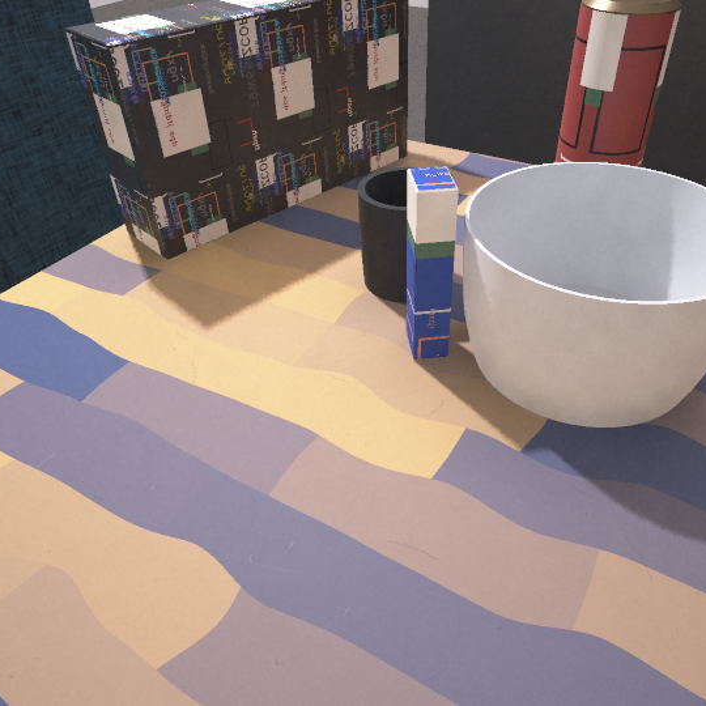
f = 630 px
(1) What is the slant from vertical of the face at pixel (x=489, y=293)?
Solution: 1°.
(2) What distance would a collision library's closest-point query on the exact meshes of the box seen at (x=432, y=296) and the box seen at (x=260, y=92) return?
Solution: 15.8 cm.
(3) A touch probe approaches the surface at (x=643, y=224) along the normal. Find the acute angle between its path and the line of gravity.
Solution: 87°.
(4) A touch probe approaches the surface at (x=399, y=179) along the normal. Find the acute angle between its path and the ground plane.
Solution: 0°.
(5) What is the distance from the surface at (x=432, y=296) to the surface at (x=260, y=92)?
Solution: 19.2 cm.
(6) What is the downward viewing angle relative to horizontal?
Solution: 40°.
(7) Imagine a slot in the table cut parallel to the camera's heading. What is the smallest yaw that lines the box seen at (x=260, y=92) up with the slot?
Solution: 49°.
